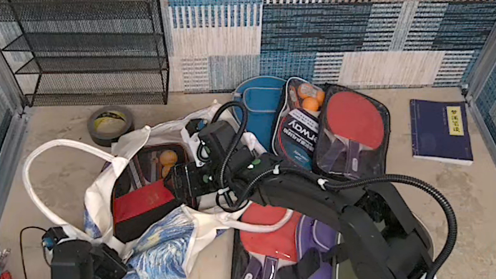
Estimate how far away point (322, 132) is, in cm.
108.1
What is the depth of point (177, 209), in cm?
87.7
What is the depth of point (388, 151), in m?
1.101
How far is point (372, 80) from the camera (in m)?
1.257
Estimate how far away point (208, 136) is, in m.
0.815
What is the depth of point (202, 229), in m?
0.889
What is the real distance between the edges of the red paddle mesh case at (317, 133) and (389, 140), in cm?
18.0
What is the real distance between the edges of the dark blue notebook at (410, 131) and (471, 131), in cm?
14.3
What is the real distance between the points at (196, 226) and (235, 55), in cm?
47.8
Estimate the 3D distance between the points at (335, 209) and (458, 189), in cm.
55.1
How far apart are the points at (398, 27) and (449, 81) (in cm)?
24.4
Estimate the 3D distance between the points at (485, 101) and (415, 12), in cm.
32.7
